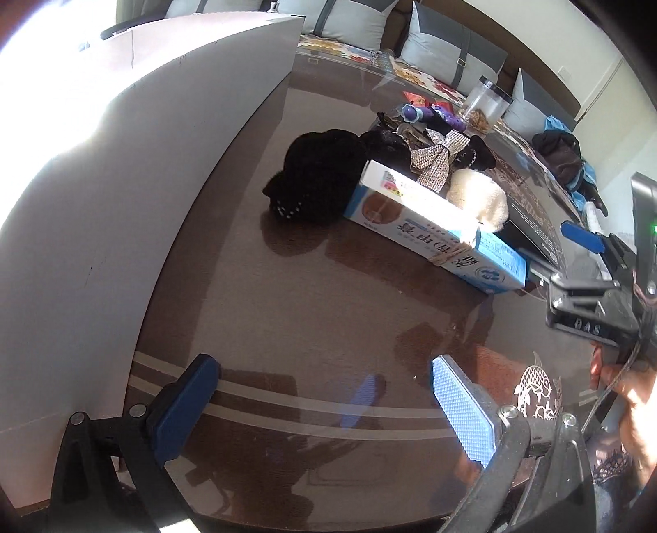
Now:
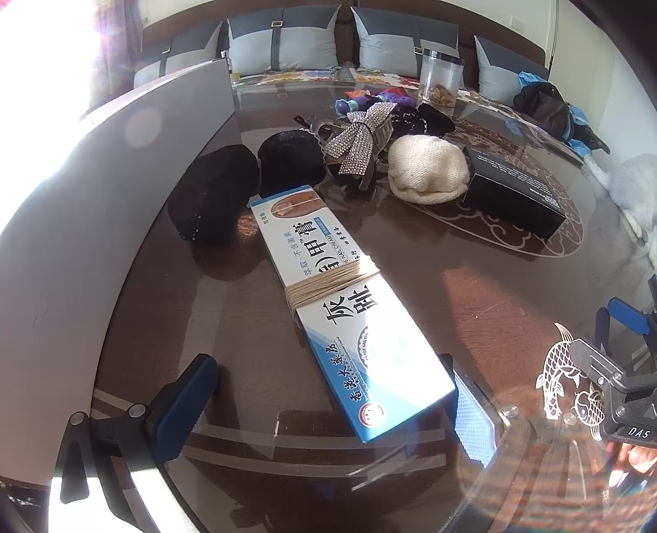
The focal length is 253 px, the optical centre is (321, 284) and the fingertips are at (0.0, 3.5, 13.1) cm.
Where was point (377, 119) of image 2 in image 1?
[455, 149]
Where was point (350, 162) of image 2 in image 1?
[429, 177]
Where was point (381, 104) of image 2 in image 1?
[457, 134]
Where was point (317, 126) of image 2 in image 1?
[401, 131]
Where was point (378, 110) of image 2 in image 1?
[456, 141]
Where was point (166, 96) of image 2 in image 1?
[248, 43]
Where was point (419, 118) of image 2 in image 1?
[471, 148]
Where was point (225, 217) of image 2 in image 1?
[328, 200]
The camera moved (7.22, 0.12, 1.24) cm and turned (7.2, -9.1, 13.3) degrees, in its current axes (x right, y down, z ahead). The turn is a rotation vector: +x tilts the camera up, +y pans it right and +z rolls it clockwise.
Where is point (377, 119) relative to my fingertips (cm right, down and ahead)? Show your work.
In image 1: (455, 149)
Lens distortion: too large to triangulate
Depth ≈ 15.7 cm
Right of the camera ≈ 4.2 cm
Down from the camera ≈ -12.3 cm
Offset = (right, down, depth) - fingertips = (4.2, -12.3, 15.7) - (0.0, 3.5, 13.1) = (4.2, -15.8, 2.6) cm
Between the fingers? no
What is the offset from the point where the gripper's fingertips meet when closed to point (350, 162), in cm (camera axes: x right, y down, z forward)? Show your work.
In image 1: (429, 177)
Lens distortion: too large to triangulate
Depth ≈ 15.5 cm
Right of the camera ≈ 1.9 cm
Down from the camera ≈ -8.1 cm
Offset = (right, down, depth) - fingertips = (1.9, -8.1, 15.5) - (0.0, 3.5, 13.1) = (1.9, -11.6, 2.4) cm
Between the fingers? no
